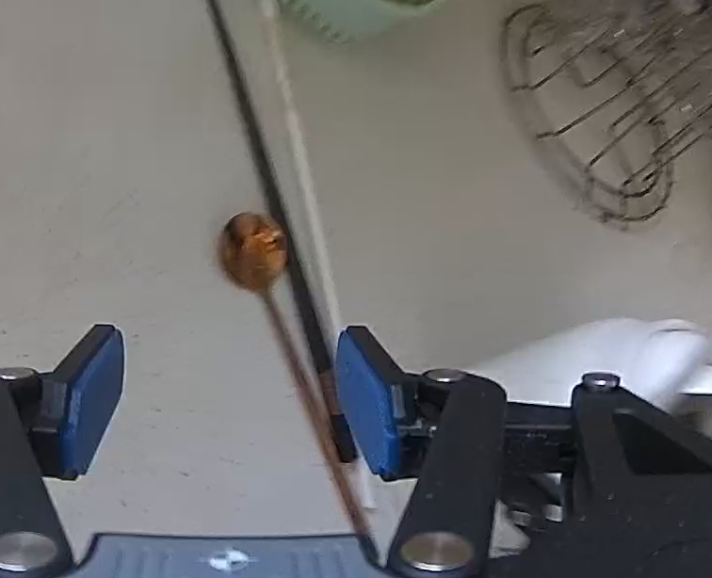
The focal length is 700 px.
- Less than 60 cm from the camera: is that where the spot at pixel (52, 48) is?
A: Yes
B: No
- A: Yes
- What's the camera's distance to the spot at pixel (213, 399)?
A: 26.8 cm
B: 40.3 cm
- A: 26.8 cm
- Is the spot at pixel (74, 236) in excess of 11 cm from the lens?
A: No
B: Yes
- B: Yes
